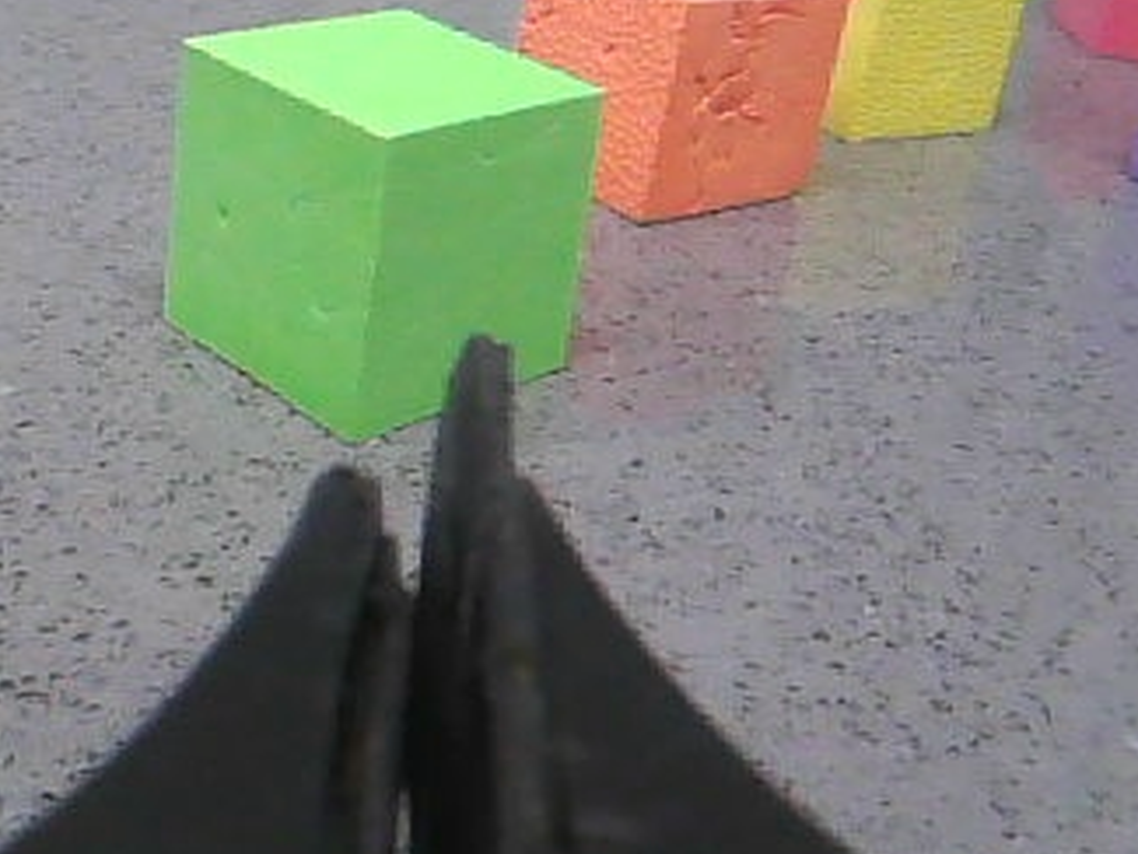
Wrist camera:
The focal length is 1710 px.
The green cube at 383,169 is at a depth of 30.0 cm.
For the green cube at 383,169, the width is 8.1 cm.
